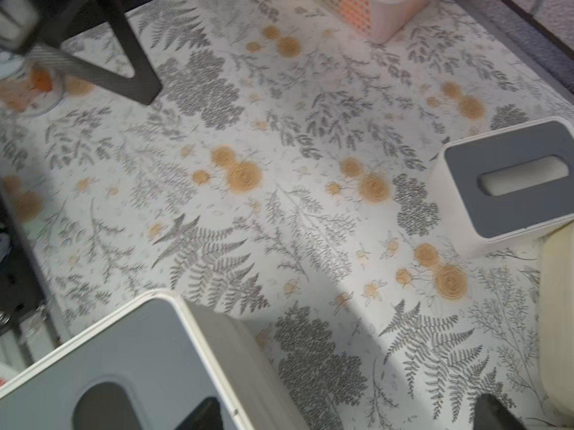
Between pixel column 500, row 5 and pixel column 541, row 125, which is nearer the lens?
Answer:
Pixel column 541, row 125
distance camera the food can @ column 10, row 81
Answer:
478 mm
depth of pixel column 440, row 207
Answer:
396 mm
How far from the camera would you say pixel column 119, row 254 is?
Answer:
434 mm
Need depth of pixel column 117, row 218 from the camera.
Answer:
452 mm
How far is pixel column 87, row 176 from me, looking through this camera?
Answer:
480 mm
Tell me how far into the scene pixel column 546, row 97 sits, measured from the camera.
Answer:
448 mm
